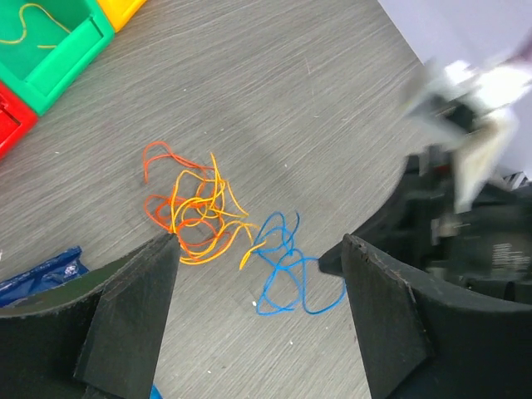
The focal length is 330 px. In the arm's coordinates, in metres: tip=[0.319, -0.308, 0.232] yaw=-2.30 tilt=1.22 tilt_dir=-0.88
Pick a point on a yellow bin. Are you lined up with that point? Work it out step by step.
Yellow bin: pixel (119, 12)
Going straight down, the gripper lands at: (183, 278)
Error right in the image ≈ -0.093 m
Error up in the image ≈ 0.263 m
Image right, in the arm's axes = (cos(yaw), sin(yaw)) = (cos(-2.30), sin(-2.30)) = (-0.666, -0.746)
Image up, in the arm's axes = (-sin(yaw), cos(yaw)) = (0.746, -0.666)
Move = error right * image right + error up * image up = -0.093 * (-0.666, -0.746) + 0.263 * (0.746, -0.666) = (0.258, -0.106) m
Target = tip + move = (0.319, -0.308) + (0.258, -0.106) = (0.577, -0.414) m
Distance to move = sqrt(0.258^2 + (-0.106)^2) = 0.279 m
Lined up (within 0.02 m)? 0.279 >= 0.02, so no
